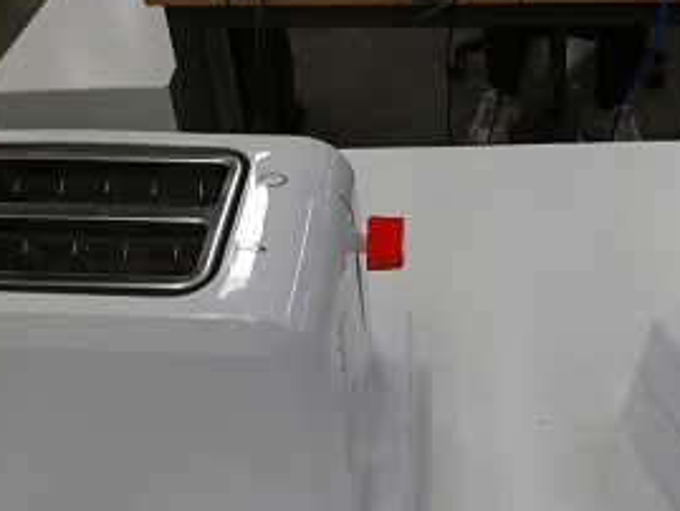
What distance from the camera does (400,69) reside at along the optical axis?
241.4 cm

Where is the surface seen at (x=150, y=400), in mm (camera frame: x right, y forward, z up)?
(-85, 343, -65)

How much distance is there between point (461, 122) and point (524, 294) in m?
1.60

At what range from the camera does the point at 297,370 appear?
32.2cm

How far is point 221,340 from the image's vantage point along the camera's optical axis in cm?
31.6

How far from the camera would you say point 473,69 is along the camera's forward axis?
7.751 ft

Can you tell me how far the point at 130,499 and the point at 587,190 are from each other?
1.664 feet

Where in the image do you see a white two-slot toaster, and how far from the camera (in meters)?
(142, 347), 0.323 meters

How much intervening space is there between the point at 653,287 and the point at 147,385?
1.472ft

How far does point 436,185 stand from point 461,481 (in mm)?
322

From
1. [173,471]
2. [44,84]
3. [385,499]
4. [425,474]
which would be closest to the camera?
[173,471]

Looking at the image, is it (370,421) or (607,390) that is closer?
(370,421)

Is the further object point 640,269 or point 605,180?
point 605,180

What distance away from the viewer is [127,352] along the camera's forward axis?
1.068ft

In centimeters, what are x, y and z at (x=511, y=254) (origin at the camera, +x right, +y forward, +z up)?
(14.9, 66.8, 0.1)

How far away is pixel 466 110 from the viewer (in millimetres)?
2209

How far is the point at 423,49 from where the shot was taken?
2.50 m

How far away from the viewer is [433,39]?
2.55 m

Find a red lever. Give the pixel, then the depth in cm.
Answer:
(385,241), 40.0 cm
